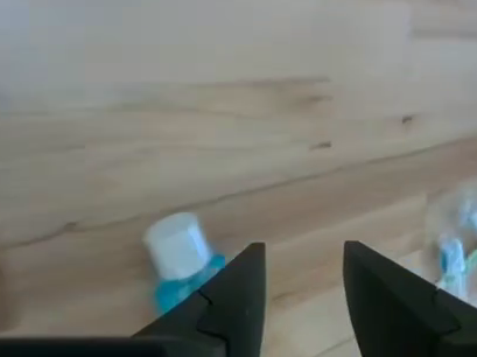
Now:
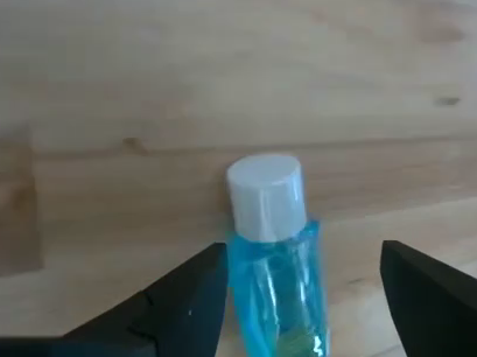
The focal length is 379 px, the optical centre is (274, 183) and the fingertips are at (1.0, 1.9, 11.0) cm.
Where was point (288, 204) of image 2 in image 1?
[190, 248]
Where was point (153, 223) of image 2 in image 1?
[96, 279]
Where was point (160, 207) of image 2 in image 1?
[100, 267]
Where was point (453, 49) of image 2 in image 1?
[315, 110]
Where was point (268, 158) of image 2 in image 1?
[175, 217]
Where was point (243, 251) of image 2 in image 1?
[164, 288]
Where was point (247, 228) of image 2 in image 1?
[164, 270]
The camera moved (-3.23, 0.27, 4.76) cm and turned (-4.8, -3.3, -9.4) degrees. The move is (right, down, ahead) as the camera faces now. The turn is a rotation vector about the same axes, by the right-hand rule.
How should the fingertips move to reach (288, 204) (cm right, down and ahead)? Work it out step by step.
Same point in image 1: (190, 248)
Lens distortion: small
Without the rotation = (190, 248) rotated by (4.8, 3.3, 9.4) degrees = (207, 203)
Disparity in x = 207 − 288 = -81 px
Pixels from centre = 207 − 274 = -67 px
Depth = (focal length × move right − pixels from centre × move ahead) / disparity = (379 × (-3.23) − (-67) × 4.76) / (-81) = (-1224.17 − (-318.92)) / (-81) = -905.25 / (-81) = 11.2 cm
Right of the camera = (x − centre x) × depth / focal length = (288 − 274) × 11.2 / 379 = 0.4 cm
Down from the camera = (y − centre y) × depth / focal length = (204 − 183) × 11.2 / 379 = 0.6 cm
Offset = (right, down, depth) − fingertips = (0.4, 0.6, 11.2) − (1.0, 1.9, 11.0) = (-0.6, -1.3, 0.2) cm
Would the fingertips close on that exact spot? maybe
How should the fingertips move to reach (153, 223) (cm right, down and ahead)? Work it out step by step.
Same point in image 1: (96, 279)
Lens distortion: small
Without the rotation = (96, 279) rotated by (4.8, 3.3, 9.4) degrees = (114, 217)
Disparity in x = 114 − 153 = -39 px
Pixels from centre = 114 − 274 = -160 px
Depth = (focal length × move right − pixels from centre × move ahead) / disparity = (379 × (-3.23) − (-160) × 4.76) / (-39) = (-1224.17 − (-761.6)) / (-39) = -462.57 / (-39) = 11.9 cm
Right of the camera = (x − centre x) × depth / focal length = (153 − 274) × 11.9 / 379 = -3.8 cm
Down from the camera = (y − centre y) × depth / focal length = (223 − 183) × 11.9 / 379 = 1.3 cm
Offset = (right, down, depth) − fingertips = (-3.8, 1.3, 11.9) − (1.0, 1.9, 11.0) = (-4.8, -0.6, 0.9) cm
Would the fingertips close on that exact spot? maybe
